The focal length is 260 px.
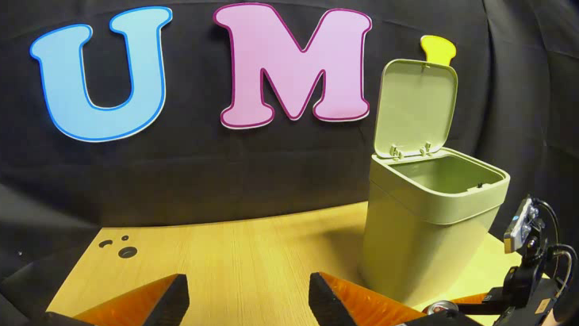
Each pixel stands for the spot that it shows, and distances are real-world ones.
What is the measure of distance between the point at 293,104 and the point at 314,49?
14.1 centimetres

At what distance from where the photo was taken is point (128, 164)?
47.5cm

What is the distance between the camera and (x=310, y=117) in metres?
0.549

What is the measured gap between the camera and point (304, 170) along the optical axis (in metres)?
0.616

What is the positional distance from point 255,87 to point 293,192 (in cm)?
30.9

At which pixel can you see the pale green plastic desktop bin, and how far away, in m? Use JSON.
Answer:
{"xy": [433, 222], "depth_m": 0.290}

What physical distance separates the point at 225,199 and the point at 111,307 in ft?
1.714

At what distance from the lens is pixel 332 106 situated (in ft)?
1.782

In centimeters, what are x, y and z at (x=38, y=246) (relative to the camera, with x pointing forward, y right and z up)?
(47.6, -80.5, -32.2)

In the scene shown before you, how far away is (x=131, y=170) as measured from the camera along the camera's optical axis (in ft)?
1.592

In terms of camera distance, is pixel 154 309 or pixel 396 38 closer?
pixel 154 309

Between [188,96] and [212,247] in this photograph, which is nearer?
[188,96]

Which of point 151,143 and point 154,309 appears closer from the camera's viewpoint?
point 154,309

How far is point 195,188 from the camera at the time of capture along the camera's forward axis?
0.557 metres

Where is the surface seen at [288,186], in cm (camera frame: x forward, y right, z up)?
(62.5, -0.2, -6.4)

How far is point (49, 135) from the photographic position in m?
0.369

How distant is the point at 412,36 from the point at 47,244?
4.168 ft

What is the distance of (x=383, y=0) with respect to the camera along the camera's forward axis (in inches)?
18.22
